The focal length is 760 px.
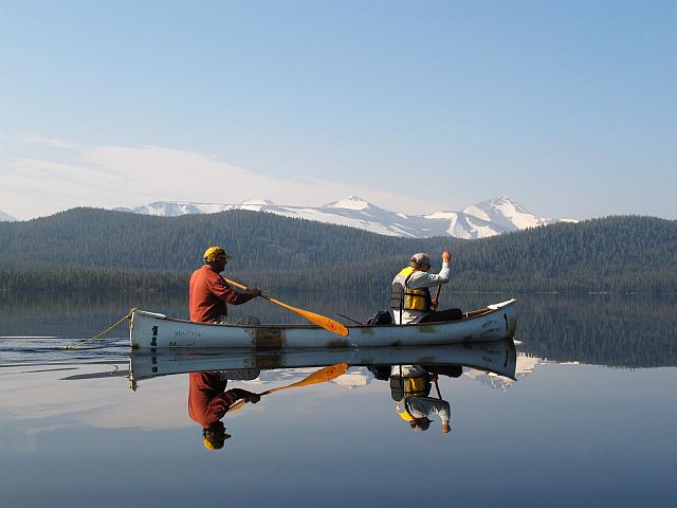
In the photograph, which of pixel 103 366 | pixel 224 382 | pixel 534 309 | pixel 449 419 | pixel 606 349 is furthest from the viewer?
pixel 534 309

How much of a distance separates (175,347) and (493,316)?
32.5 ft

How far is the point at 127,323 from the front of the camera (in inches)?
1359

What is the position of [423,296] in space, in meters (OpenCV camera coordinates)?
(2.37, 1.19, 21.08)

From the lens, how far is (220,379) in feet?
49.4

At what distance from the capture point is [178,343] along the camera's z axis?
19.4 metres

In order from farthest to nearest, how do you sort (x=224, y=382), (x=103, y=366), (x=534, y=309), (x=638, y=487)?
1. (x=534, y=309)
2. (x=103, y=366)
3. (x=224, y=382)
4. (x=638, y=487)

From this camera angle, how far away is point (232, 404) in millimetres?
12023

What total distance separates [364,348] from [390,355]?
1.30m

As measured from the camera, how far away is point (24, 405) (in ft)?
39.5

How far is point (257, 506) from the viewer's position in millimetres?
7047

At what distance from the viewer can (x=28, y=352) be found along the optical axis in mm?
19797

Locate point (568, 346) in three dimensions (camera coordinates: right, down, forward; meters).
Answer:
(7.59, 3.05, 25.02)

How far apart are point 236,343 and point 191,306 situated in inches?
66.8

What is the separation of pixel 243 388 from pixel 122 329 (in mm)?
17748

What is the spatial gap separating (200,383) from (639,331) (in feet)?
80.4

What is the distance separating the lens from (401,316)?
2127cm

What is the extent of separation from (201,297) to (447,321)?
6.92 metres

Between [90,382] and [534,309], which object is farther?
[534,309]

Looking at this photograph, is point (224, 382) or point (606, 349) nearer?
point (224, 382)

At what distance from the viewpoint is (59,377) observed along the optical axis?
15.5m

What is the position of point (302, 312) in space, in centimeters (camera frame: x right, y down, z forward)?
(-102, 163, 2111)
